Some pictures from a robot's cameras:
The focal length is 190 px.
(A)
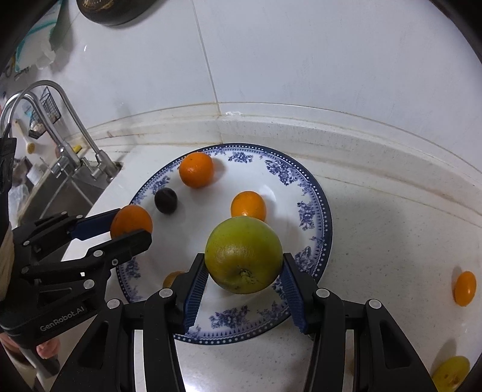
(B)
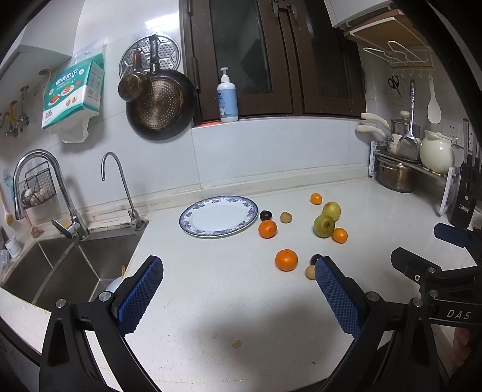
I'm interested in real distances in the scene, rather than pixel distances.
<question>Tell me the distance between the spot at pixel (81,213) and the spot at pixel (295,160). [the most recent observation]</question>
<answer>884 mm.</answer>
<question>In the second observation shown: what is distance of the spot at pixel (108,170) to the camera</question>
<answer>534 mm.</answer>
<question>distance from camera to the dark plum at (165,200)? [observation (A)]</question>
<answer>182 mm.</answer>
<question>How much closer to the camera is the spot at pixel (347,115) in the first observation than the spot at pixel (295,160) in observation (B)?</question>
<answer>466 mm.</answer>
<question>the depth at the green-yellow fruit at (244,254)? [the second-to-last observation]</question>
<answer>96 mm.</answer>
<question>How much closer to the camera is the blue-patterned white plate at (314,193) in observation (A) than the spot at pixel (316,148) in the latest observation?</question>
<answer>454 mm.</answer>
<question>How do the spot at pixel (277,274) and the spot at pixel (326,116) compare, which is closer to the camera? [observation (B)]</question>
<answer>The spot at pixel (277,274).</answer>
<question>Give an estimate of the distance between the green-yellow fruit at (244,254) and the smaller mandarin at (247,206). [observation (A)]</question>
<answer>62 mm.</answer>
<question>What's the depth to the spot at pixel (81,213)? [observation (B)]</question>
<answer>564 mm.</answer>
